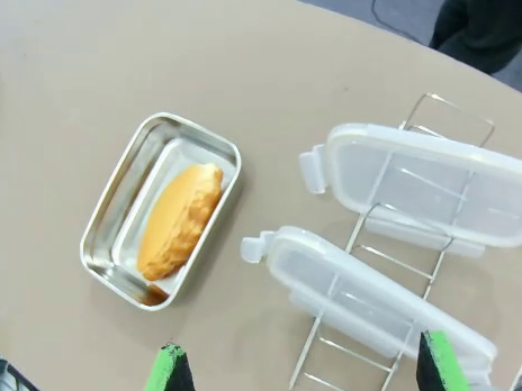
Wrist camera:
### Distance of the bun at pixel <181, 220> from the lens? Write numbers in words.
Forty centimetres.

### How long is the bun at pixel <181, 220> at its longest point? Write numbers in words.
Fourteen centimetres.

